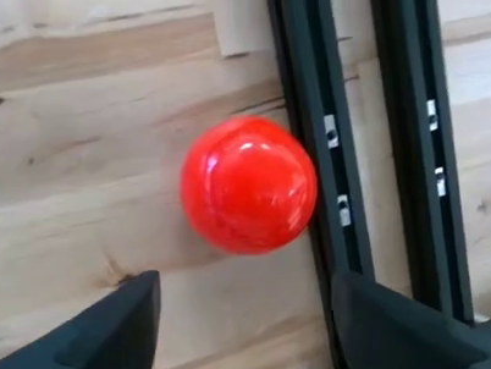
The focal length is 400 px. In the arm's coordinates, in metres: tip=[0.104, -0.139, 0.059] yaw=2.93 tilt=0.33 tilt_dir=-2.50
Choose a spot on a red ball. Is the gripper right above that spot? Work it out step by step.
Red ball: pixel (248, 193)
Going straight down, the gripper lands at: (198, 242)
Gap right in the image ≈ 0.011 m
Gap up in the image ≈ 0.024 m
Image right, in the arm's axes = (cos(yaw), sin(yaw)) = (cos(2.93), sin(2.93)) = (-0.978, 0.210)
Image up, in the arm's axes = (-sin(yaw), cos(yaw)) = (-0.210, -0.978)
Move = gap right × image right + gap up × image up = 0.011 × (-0.978, 0.210) + 0.024 × (-0.210, -0.978) = (-0.016, -0.021) m
Goal = tip + move = (0.104, -0.139) + (-0.016, -0.021) = (0.088, -0.160) m
Length of the move = √((-0.016)² + (-0.021)²) = 0.026 m
Lined up (within 0.02 m)? 0.026 ≥ 0.02, so no
